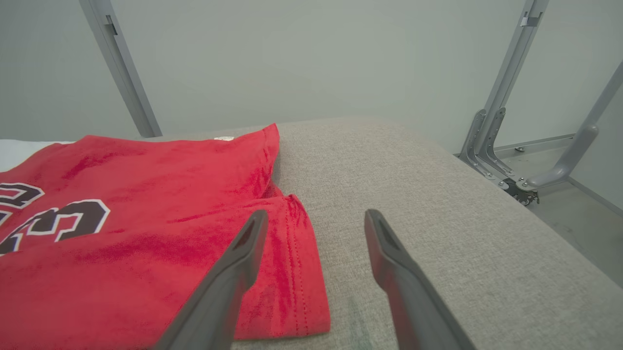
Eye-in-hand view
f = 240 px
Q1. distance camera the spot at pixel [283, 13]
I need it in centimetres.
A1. 51 cm.

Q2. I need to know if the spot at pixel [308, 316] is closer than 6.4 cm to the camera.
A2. No.

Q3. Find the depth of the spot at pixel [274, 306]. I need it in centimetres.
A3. 13 cm.

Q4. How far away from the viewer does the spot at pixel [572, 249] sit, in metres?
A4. 0.18 m.

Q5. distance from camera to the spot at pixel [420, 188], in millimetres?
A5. 227 mm.

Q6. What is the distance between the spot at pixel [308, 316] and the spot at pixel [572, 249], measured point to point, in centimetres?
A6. 21 cm.

